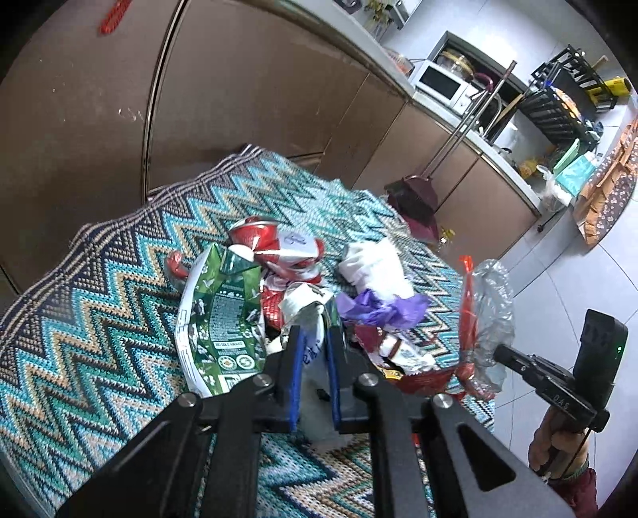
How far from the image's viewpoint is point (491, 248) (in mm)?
1074

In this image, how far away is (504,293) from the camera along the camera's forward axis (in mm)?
185

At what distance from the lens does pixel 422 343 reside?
288 millimetres

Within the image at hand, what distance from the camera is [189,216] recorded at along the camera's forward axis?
0.841 feet

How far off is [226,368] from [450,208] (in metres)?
1.286

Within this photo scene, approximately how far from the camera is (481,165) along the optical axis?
915 mm

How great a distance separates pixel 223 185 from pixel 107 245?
0.613ft

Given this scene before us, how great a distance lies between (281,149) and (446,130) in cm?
91.1

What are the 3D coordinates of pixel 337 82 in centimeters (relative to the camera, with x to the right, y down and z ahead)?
(5.2, -44.8, 46.4)

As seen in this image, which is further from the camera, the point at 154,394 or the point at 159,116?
the point at 159,116

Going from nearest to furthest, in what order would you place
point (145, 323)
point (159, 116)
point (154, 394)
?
1. point (154, 394)
2. point (145, 323)
3. point (159, 116)

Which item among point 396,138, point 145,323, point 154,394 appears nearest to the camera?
point 154,394

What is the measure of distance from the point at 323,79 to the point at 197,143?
1.030 feet

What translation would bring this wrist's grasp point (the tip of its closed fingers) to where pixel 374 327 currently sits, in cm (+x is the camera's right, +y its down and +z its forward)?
(4.9, 1.5, 6.6)

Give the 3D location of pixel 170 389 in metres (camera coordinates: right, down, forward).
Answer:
(-0.110, 0.091, 0.144)

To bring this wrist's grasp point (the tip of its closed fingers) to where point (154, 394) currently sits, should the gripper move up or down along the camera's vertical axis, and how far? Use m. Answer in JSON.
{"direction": "down", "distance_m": 0.059}

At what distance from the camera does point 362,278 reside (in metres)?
0.269

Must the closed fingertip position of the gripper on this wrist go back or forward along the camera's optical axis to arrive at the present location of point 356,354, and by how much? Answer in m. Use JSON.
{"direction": "back", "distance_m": 0.030}

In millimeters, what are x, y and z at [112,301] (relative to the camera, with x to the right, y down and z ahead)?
(-177, 29, 157)

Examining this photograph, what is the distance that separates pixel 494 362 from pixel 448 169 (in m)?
1.129

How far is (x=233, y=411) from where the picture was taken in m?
0.062

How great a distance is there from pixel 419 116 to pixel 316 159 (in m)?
0.705

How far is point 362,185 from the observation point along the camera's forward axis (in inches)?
51.40

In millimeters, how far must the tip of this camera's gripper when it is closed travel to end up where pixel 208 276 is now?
83

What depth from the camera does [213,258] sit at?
160 millimetres

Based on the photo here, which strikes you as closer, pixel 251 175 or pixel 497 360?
pixel 497 360

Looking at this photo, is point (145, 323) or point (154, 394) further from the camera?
point (145, 323)
